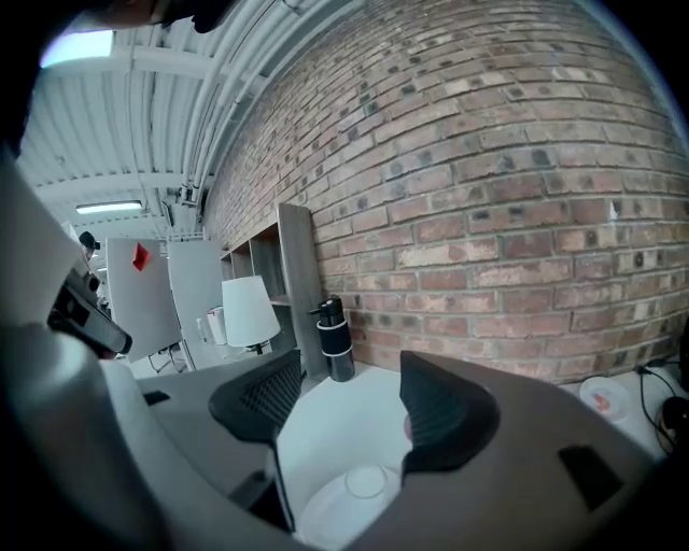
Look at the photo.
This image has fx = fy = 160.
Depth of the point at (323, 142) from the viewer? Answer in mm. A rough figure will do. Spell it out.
five hundred millimetres

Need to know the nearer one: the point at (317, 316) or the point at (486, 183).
the point at (486, 183)

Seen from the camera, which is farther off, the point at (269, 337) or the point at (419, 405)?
the point at (269, 337)

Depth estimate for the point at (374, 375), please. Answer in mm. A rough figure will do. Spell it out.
four hundred fifty-eight millimetres

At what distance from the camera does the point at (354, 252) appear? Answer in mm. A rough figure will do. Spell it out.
four hundred ninety-one millimetres

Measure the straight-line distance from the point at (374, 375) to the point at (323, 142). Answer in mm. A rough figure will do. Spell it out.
eight hundred nineteen millimetres

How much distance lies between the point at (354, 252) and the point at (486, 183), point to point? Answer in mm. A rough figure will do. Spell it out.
three hundred eighty millimetres

